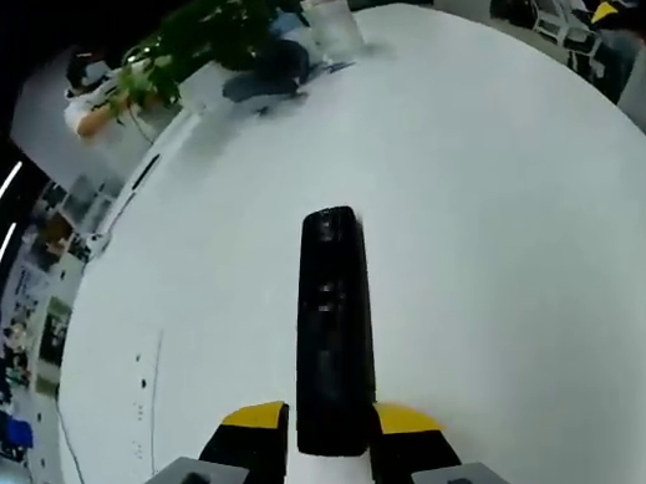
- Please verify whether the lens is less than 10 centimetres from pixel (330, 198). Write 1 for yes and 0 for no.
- 0
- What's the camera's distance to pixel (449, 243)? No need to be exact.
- 14 centimetres
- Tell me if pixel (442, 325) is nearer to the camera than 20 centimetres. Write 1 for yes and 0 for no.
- 1
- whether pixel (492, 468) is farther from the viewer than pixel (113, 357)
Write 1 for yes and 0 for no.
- 0
